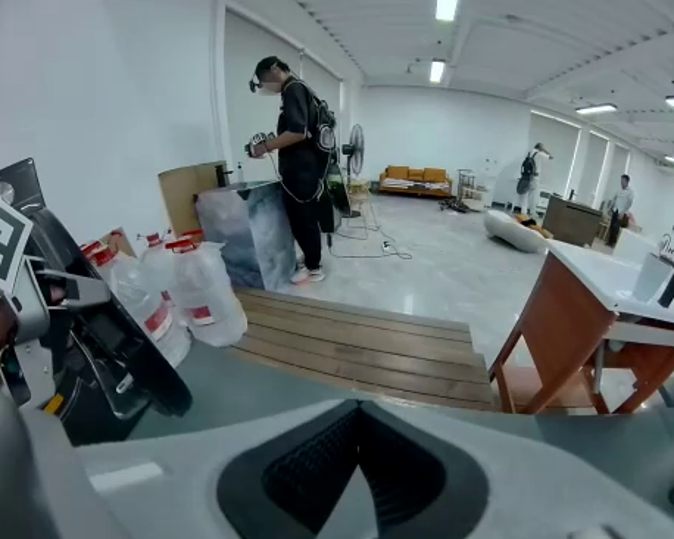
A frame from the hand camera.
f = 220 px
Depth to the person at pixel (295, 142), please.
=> The person at pixel (295, 142) sits about 131 cm away.
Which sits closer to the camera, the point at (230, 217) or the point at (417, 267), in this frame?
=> Pretty sure it's the point at (230, 217).
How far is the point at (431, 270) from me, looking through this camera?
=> Maybe 196 cm.
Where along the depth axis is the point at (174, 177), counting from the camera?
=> Looks like 131 cm.
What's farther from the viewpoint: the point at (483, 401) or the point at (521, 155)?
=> Farther: the point at (521, 155)
